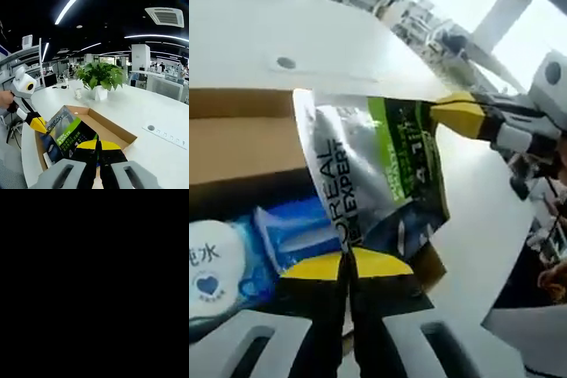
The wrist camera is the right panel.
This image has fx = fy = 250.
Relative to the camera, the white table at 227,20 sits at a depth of 382 mm.
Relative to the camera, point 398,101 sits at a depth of 181 mm.
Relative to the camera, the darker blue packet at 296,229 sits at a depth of 206 mm.
